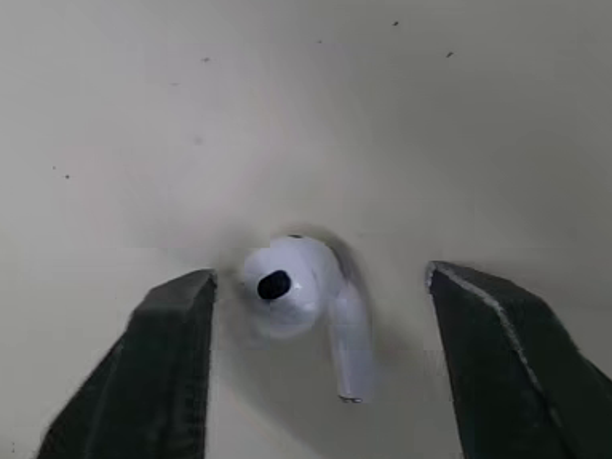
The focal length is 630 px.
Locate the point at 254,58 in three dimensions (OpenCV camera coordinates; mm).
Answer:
(-8, -27, 97)

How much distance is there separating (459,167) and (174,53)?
0.158 feet

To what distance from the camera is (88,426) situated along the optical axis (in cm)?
6.5

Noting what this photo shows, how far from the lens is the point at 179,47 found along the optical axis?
0.322ft

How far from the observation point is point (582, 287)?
99 millimetres

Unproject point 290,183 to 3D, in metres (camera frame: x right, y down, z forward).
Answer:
(-0.003, -0.007, 0.101)

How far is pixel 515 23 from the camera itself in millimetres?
90

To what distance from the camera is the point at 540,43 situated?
0.295ft

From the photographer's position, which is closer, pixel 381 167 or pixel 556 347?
pixel 556 347

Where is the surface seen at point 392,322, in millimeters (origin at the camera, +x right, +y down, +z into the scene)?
(14, 15, 105)

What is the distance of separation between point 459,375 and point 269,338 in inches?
1.34

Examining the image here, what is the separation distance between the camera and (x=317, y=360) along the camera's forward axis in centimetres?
10.6

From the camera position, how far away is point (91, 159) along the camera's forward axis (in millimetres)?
106

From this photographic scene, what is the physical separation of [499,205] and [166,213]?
0.054 m

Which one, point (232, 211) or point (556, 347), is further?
point (232, 211)

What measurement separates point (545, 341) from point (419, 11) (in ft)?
0.160

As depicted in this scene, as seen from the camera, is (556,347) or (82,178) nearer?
(556,347)

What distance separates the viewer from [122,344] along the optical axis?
7.3 centimetres

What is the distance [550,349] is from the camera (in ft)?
0.234

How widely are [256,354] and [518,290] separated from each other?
0.150 feet

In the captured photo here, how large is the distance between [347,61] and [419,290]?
38 mm
